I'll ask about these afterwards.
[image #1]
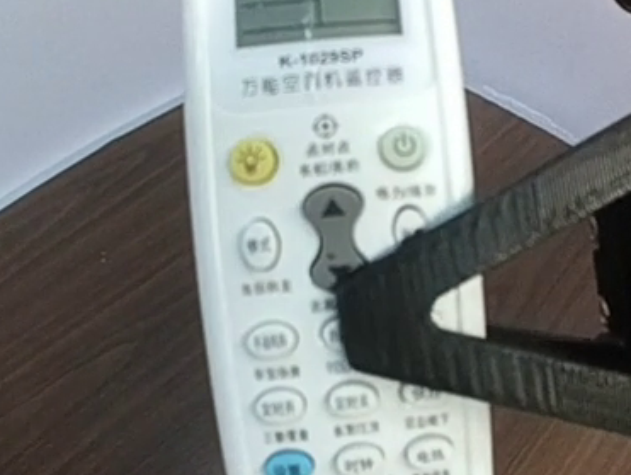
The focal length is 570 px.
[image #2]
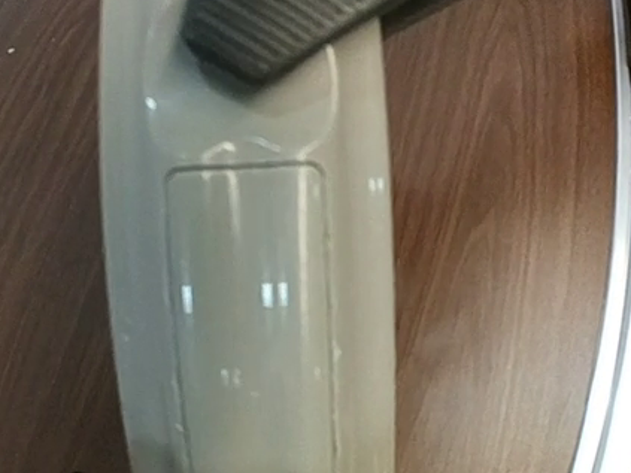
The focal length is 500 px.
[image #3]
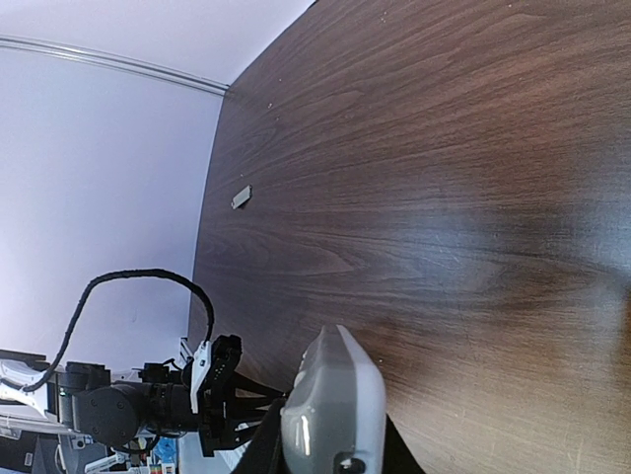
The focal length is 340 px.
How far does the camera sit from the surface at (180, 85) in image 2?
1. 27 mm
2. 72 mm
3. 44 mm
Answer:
2.
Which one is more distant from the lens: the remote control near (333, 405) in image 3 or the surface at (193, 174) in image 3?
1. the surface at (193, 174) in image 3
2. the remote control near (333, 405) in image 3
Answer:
1.
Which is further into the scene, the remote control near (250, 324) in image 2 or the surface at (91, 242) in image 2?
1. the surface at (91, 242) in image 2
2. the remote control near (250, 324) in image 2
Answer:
1.
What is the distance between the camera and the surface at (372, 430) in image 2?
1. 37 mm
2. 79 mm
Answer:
2.
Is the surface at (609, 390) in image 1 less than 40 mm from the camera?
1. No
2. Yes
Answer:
1.
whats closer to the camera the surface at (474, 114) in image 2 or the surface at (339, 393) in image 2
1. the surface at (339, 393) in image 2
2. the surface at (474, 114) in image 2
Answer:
1.
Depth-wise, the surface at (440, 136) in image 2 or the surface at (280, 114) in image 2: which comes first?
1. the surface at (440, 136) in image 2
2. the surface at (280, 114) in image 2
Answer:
2.
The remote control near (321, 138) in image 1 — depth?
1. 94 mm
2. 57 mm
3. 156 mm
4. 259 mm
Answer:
1.
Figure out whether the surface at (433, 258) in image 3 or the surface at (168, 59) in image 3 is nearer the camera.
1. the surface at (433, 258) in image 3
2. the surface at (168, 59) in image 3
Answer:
1.
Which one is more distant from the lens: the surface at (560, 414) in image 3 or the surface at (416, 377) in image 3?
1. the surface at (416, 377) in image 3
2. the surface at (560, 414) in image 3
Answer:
1.
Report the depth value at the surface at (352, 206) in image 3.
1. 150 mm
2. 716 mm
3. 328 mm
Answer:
3.
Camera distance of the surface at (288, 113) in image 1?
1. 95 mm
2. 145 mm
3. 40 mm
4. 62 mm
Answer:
1.
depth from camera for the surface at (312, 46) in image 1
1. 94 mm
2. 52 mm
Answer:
1.
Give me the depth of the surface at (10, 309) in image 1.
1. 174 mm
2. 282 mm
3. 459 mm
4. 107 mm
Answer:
3.
